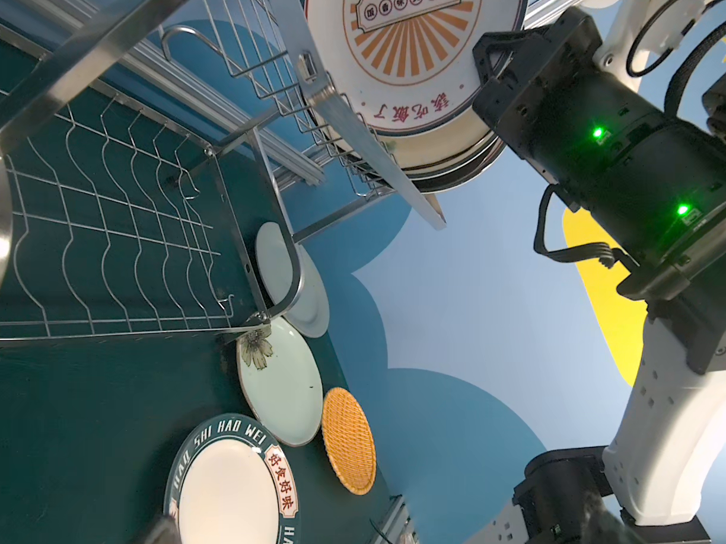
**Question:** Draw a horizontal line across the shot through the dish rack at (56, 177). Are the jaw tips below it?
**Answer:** yes

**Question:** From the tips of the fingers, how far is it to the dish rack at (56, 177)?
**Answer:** 18in

